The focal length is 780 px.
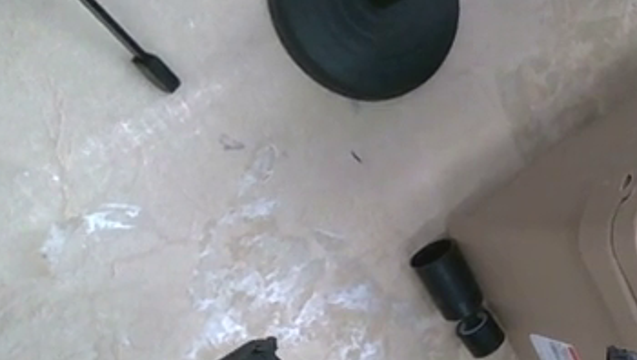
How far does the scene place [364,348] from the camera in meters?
0.436

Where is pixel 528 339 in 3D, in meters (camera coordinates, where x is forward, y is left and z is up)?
(0.430, -0.120, -0.091)

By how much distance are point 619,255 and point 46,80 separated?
0.265 meters

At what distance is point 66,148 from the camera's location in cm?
38.8

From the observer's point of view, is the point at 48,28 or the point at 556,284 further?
the point at 48,28

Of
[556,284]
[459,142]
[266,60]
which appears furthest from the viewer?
[459,142]

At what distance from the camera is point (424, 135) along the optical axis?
0.454 metres

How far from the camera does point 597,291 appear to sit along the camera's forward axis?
329 millimetres

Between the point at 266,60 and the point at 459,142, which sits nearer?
the point at 266,60

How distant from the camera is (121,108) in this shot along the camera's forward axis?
397mm

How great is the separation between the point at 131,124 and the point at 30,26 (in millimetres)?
59

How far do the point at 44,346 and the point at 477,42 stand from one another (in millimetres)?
283

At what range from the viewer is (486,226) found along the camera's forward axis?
40.9 cm

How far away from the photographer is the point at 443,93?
1.509 feet

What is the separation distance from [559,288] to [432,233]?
0.108 meters

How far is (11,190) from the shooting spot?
14.97 inches

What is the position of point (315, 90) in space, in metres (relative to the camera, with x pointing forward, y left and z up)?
(0.432, -0.001, 0.048)

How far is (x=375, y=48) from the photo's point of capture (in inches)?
16.82

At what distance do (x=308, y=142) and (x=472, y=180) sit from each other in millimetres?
104

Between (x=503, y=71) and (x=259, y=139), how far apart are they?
16.0cm

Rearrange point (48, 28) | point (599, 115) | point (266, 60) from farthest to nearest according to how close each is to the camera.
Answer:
point (599, 115) > point (266, 60) > point (48, 28)

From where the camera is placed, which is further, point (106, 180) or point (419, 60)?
point (419, 60)

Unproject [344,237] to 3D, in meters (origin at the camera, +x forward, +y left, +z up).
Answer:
(0.435, -0.016, -0.032)
